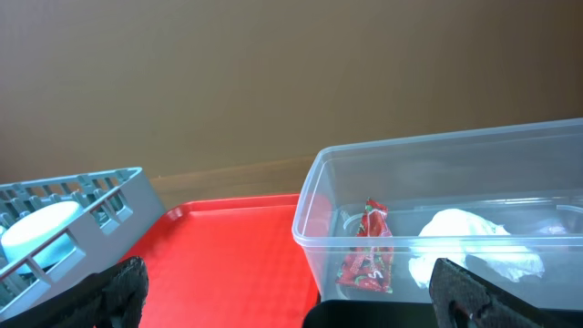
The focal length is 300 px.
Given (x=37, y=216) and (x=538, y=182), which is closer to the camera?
(x=538, y=182)

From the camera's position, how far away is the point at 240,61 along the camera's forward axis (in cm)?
58.1

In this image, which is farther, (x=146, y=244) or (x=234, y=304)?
(x=146, y=244)

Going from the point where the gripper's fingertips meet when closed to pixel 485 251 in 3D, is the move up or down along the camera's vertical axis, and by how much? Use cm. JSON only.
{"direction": "down", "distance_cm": 2.8}

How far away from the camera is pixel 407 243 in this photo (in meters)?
0.218

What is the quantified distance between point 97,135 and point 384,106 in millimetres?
673

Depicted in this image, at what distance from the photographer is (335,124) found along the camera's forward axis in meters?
0.604

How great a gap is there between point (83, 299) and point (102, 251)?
0.417m

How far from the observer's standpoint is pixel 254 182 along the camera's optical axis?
58.4 cm

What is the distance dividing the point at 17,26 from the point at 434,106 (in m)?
0.875

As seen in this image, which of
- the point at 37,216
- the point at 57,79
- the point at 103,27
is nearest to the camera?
the point at 37,216

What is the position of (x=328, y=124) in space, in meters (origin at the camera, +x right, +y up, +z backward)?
(0.081, 0.079, -0.606)

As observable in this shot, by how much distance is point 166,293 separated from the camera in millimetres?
360

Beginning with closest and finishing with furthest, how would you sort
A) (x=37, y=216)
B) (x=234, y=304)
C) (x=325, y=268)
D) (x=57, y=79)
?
(x=325, y=268) → (x=234, y=304) → (x=37, y=216) → (x=57, y=79)

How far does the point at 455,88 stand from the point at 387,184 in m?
0.282

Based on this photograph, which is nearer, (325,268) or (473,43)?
(325,268)

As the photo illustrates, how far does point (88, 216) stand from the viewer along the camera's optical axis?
401mm

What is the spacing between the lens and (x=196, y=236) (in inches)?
17.98

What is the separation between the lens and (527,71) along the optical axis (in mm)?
504

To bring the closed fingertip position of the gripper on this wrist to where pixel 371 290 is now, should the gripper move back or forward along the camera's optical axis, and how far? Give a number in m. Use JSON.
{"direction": "forward", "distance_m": 0.160}

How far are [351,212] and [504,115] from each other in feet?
1.223

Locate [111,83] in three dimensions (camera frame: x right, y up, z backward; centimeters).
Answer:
(-39.2, 17.6, -65.0)

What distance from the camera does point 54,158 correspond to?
77.5 centimetres

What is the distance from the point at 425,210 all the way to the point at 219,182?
1.328ft

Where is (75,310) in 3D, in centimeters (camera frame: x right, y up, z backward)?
(-4.7, -3.2, -6.4)

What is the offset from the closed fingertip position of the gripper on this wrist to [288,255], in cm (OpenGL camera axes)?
(0.0, -8.2, -27.7)

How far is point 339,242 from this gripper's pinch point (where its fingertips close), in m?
0.149
